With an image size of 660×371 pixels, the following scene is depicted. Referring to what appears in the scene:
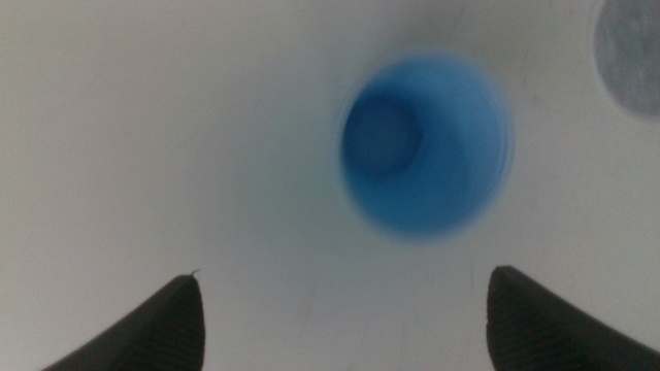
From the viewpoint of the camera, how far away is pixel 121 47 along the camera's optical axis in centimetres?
22.1

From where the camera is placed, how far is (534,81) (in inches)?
9.72

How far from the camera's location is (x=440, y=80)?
0.211m

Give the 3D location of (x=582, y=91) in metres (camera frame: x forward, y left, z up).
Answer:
(0.250, -0.131, 0.052)

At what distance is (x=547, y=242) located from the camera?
0.850 feet

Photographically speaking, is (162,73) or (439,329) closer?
(162,73)

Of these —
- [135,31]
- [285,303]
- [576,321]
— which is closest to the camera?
[576,321]

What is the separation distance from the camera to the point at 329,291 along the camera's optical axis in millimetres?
249

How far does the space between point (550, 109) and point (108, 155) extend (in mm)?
226

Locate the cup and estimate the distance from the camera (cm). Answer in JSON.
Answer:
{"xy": [423, 145], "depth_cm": 24.0}

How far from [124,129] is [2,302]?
0.338ft

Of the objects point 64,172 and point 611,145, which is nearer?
point 64,172

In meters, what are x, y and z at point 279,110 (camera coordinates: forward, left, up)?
(0.234, 0.028, 0.039)

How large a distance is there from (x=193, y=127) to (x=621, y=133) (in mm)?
227

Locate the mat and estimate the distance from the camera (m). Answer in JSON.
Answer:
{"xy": [631, 52], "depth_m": 0.246}

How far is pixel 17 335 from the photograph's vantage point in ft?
0.749

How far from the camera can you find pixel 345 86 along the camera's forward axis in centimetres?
23.5

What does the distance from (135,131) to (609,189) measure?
0.826ft

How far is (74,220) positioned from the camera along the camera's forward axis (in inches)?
8.92
